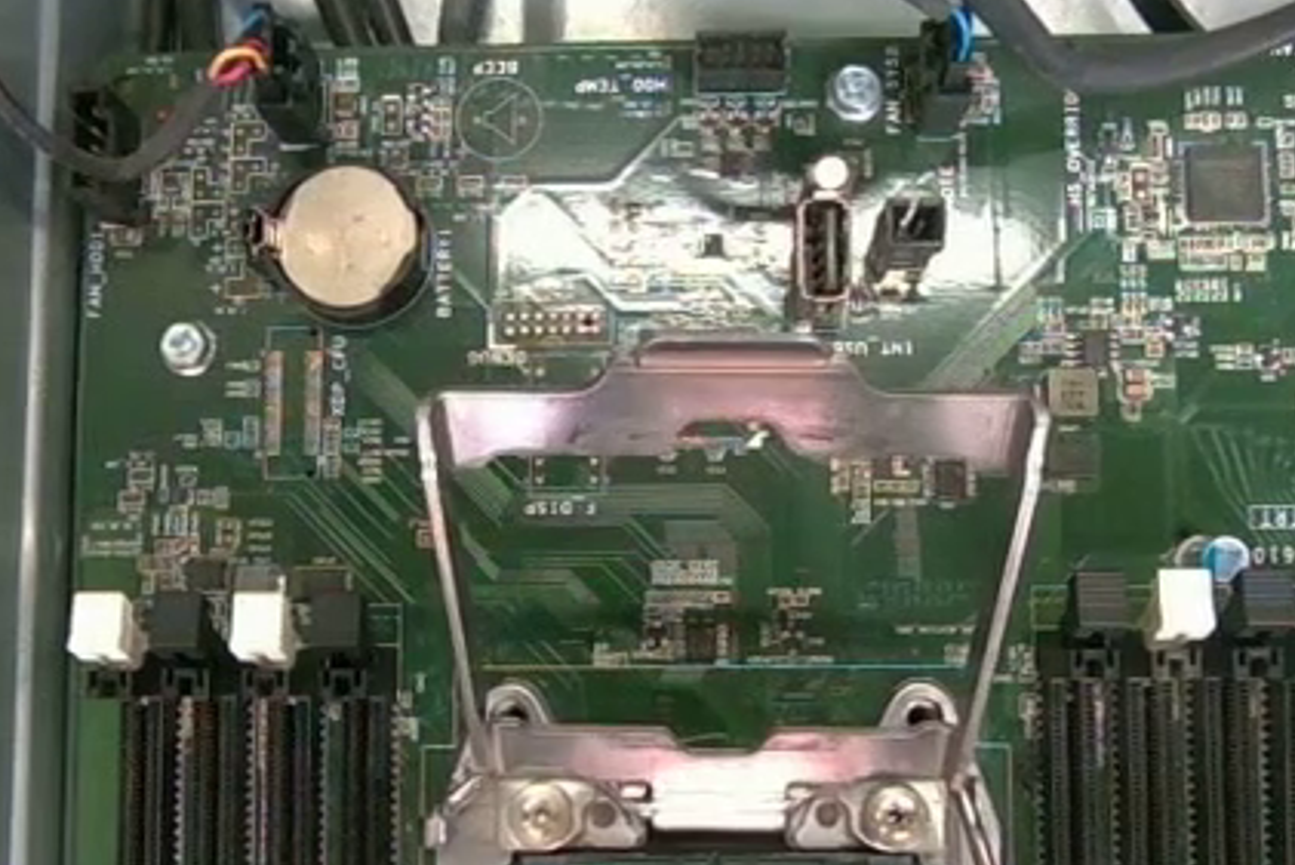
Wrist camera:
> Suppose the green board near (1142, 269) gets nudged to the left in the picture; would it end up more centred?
Yes
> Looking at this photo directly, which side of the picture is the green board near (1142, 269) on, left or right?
Right
